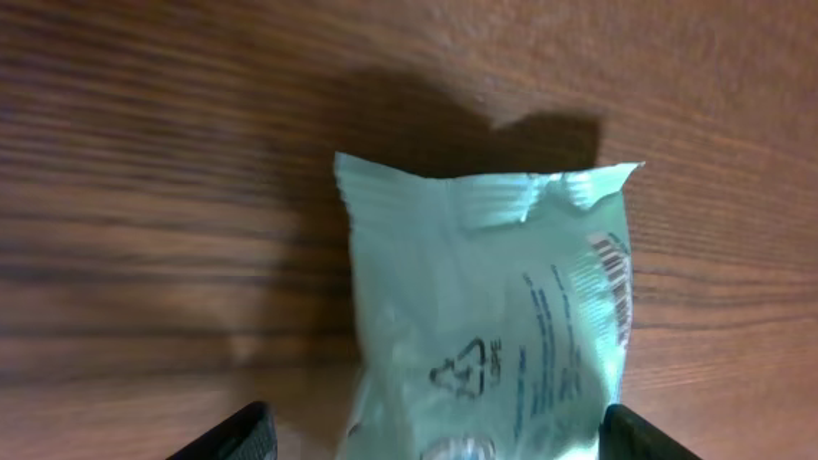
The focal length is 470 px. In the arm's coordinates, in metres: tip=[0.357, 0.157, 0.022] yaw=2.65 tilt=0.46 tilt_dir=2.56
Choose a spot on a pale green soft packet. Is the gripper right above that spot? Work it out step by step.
Pale green soft packet: pixel (490, 252)
Going straight down, the gripper lands at: (433, 428)
Gap right in the picture ≈ 0.018 m
Gap up in the picture ≈ 0.031 m
Picture right, in the arm's axes = (cos(yaw), sin(yaw)) = (cos(2.65), sin(2.65)) = (-0.882, 0.472)
Picture up, in the arm's axes = (-sin(yaw), cos(yaw)) = (-0.472, -0.882)
Move = gap right × picture right + gap up × picture up = 0.018 × (-0.882, 0.472) + 0.031 × (-0.472, -0.882) = (-0.031, -0.019) m
New position = tip + move = (0.357, 0.157) + (-0.031, -0.019) = (0.326, 0.138) m
Distance to move = √((-0.031)² + (-0.019)²) = 0.036 m
Lined up (within 0.02 m)? 0.036 ≥ 0.02, so no
